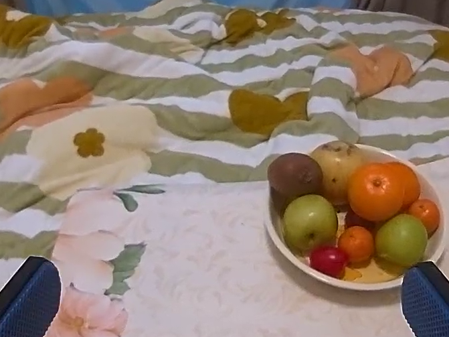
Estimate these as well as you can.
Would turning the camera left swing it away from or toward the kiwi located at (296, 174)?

away from

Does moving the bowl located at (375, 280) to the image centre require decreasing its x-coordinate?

yes

